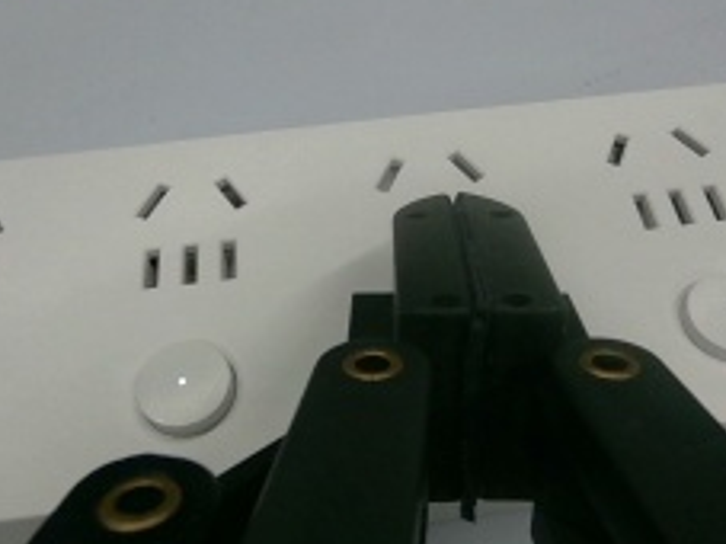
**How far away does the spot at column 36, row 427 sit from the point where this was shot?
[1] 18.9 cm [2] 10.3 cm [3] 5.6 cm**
2

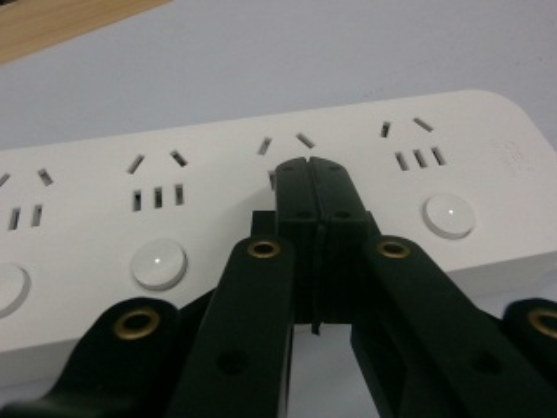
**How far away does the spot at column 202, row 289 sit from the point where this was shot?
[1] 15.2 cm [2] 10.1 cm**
2

